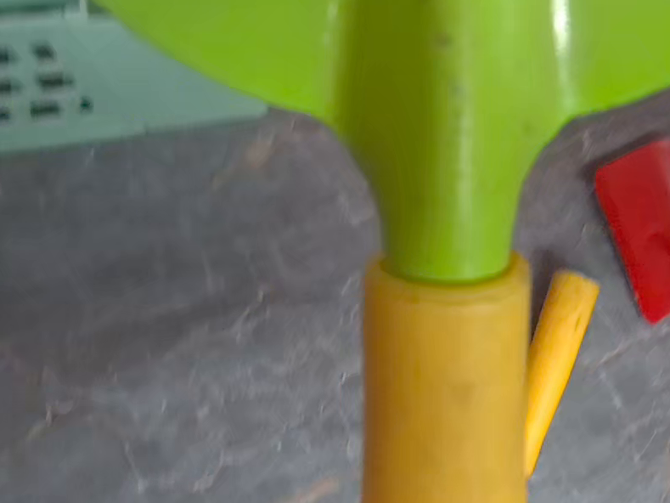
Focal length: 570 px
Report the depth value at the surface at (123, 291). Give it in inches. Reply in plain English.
Its depth is about 12.2 inches.
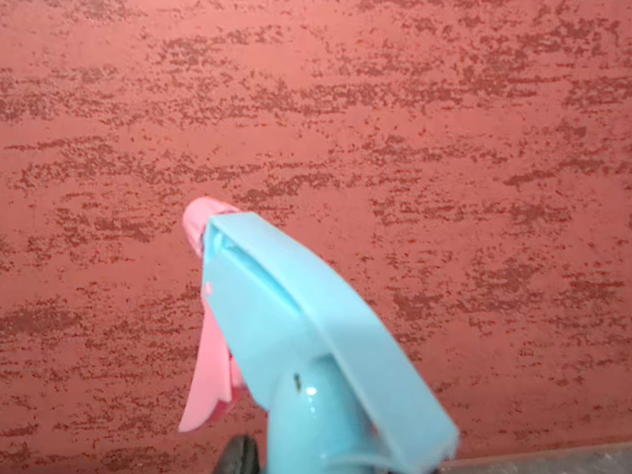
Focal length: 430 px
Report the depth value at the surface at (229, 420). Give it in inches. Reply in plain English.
Its depth is about 13.2 inches.
